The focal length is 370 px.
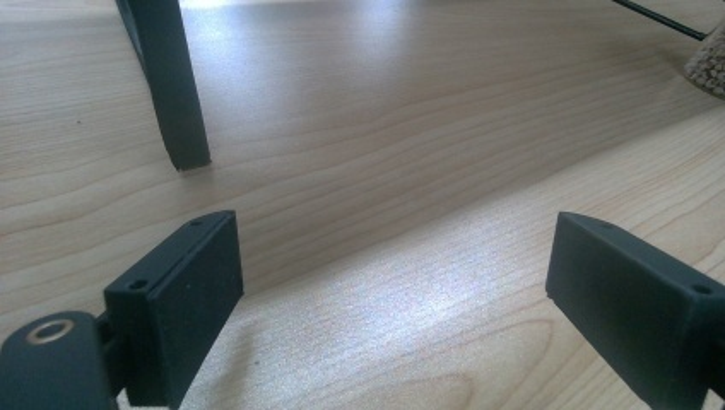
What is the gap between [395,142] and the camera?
18.4cm

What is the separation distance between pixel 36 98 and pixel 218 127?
84 millimetres

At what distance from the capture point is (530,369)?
11.7 cm

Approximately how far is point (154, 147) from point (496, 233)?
15.0 cm

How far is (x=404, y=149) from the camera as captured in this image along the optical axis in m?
0.181

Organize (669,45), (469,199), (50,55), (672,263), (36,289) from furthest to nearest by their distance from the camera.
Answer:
(669,45) > (50,55) > (469,199) > (36,289) > (672,263)

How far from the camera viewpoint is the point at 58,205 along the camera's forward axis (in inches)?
5.25

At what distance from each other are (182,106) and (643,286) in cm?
13.6

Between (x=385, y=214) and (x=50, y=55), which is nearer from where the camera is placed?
(x=385, y=214)

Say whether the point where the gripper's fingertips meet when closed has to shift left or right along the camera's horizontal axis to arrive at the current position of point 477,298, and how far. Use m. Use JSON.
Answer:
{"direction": "right", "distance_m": 0.031}

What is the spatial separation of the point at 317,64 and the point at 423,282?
152mm

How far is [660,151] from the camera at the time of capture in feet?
0.695

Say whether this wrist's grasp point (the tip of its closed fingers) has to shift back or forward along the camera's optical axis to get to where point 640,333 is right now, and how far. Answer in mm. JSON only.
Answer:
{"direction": "back", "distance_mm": 51}

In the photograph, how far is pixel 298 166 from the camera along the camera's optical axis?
0.536 feet

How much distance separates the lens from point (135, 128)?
165 mm

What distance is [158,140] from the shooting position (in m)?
0.162

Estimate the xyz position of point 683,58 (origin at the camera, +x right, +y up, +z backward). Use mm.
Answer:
(271, 122, -309)

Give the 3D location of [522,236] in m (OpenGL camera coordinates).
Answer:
(0.068, -0.013, -0.154)

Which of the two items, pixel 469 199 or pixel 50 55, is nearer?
pixel 469 199

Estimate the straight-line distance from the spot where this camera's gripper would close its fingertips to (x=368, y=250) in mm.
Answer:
30

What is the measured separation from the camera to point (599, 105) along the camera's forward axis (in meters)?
0.237

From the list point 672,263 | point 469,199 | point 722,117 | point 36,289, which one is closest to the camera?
point 672,263

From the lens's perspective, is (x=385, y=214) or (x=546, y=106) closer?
(x=385, y=214)

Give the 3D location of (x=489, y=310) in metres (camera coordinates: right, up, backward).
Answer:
(0.045, -0.037, -0.129)

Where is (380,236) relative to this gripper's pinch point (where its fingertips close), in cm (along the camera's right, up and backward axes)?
(-0.3, -0.6, -3.2)

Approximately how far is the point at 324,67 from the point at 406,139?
0.076 m

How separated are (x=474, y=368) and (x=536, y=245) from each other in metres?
0.062
